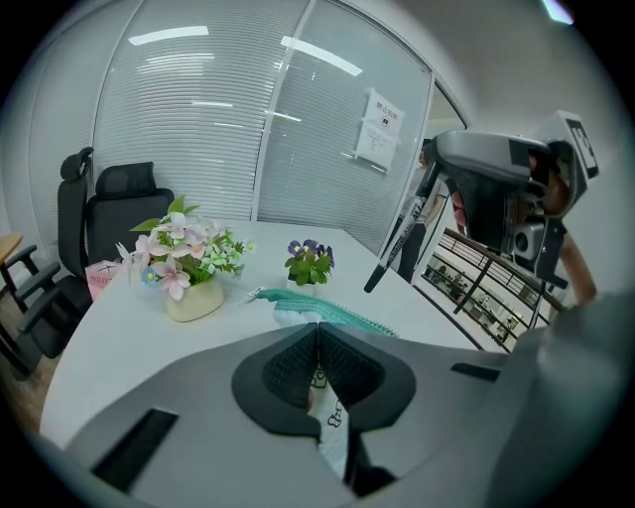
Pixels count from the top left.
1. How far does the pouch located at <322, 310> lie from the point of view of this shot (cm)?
approx. 13.0 centimetres
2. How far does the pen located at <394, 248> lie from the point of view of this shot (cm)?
approx. 12.0 centimetres
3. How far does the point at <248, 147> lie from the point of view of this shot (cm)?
approx. 62.0 centimetres
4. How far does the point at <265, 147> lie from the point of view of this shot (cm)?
approx. 64.2 centimetres
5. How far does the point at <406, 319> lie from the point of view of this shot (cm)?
approx. 36.6 centimetres
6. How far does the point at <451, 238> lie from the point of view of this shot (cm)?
approx. 161.4 centimetres
